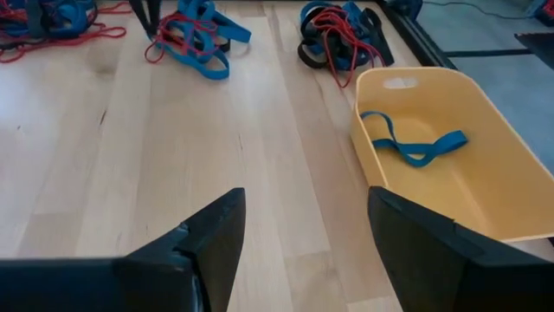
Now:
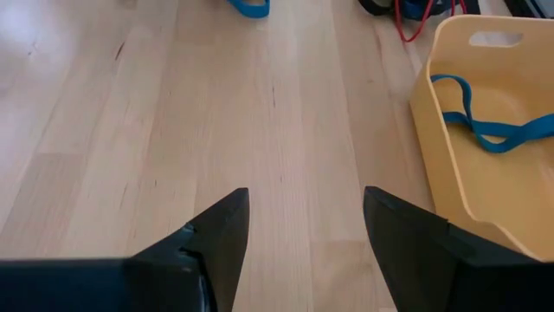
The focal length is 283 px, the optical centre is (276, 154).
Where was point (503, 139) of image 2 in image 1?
[423, 155]
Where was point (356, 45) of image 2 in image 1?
[303, 94]
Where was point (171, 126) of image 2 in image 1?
[155, 177]
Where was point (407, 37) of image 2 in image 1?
[342, 84]
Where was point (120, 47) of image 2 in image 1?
[103, 114]
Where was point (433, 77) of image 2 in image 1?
[362, 114]
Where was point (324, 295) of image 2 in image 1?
[300, 301]
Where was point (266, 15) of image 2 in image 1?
[226, 76]
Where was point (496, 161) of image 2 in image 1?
[422, 173]
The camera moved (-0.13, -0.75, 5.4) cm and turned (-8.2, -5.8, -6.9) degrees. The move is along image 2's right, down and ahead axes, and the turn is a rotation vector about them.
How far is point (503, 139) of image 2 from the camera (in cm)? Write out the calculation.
In image 1: (423, 155)
Lens distortion: small
With the camera's turn undone = (423, 155) rotated by (8.2, 5.8, 6.9) degrees = (464, 134)
Parallax in x = 464 - 503 = -39 px
Pixels from centre = 464 - 276 = 188 px
Depth = (focal length * move right - pixels from centre * move ahead) / parallax = (283 * (-0.13) - 188 * 5.4) / (-39) = (-36.79 - 1015.2) / (-39) = -1051.99 / (-39) = 27.0 cm
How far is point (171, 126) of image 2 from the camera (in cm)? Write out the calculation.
In image 1: (155, 177)
Lens distortion: small
With the camera's turn undone = (155, 177) rotated by (8.2, 5.8, 6.9) degrees = (188, 124)
Parallax in x = 188 - 171 = 17 px
Pixels from centre = 188 - 276 = -88 px
Depth = (focal length * move right - pixels from centre * move ahead) / parallax = (283 * (-0.13) - (-88) * 5.4) / 17 = (-36.79 - (-475.2)) / 17 = 438.41 / 17 = 25.8 cm
